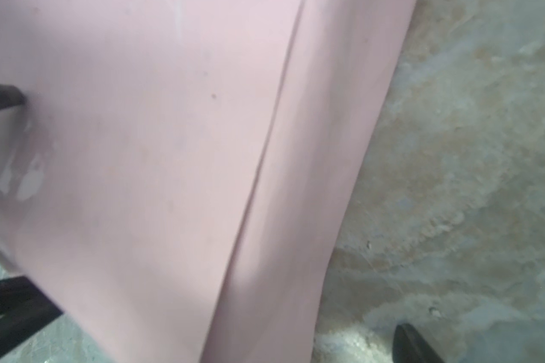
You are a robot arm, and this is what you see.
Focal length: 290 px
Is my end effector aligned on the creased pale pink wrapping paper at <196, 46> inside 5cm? no
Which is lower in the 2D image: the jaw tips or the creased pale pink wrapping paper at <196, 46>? the jaw tips
